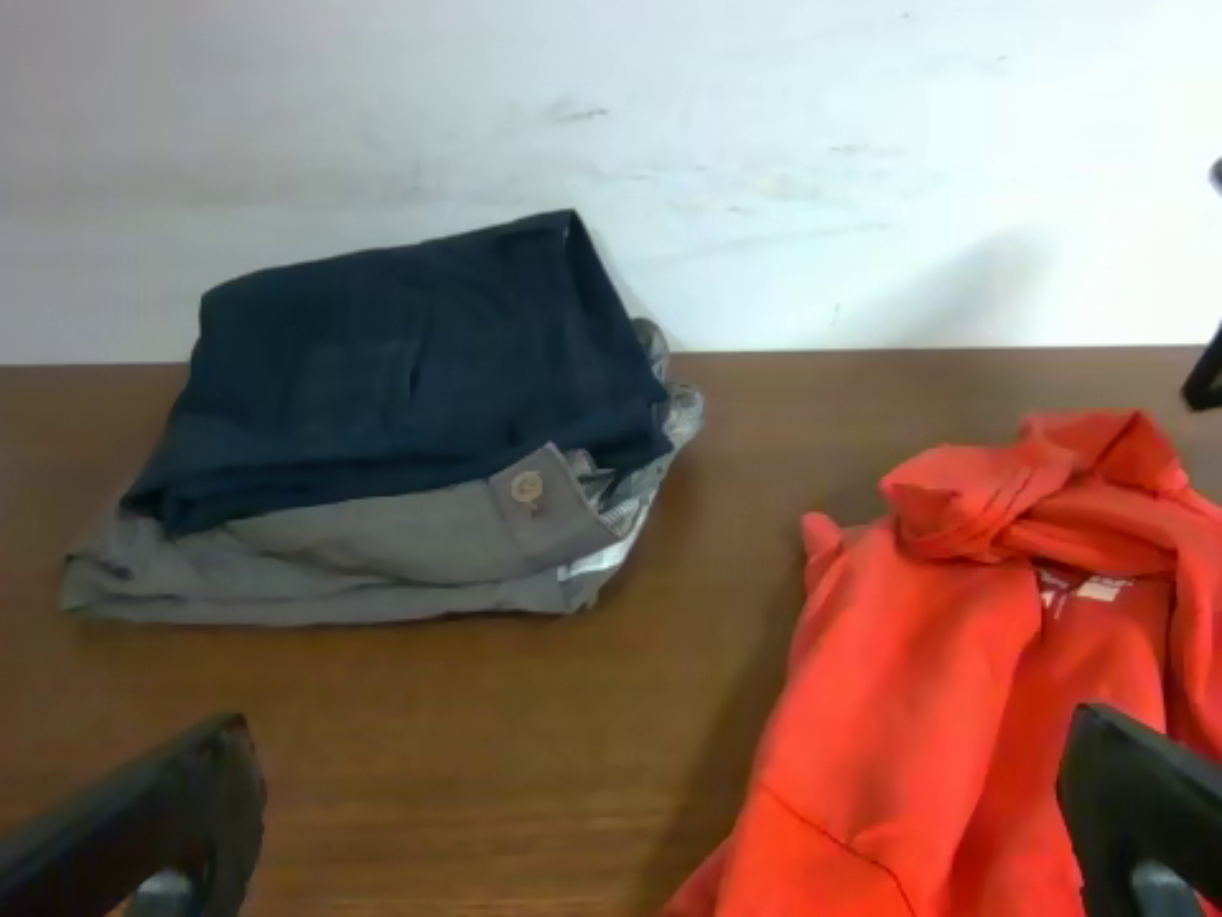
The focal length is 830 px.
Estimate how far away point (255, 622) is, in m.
0.36
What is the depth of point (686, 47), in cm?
52.4
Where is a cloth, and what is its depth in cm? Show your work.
Location: (395, 365)
Opposite edges: (175, 400), (632, 336)
Apparent size = √((632 − 175)² + (400 − 336)²) = 461 px
Physical size ≈ 24.1 cm
Distance = focal length × physical size ÷ apparent size = 830 × 24.1 ÷ 461 = 43.4 cm
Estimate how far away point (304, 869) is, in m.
0.27
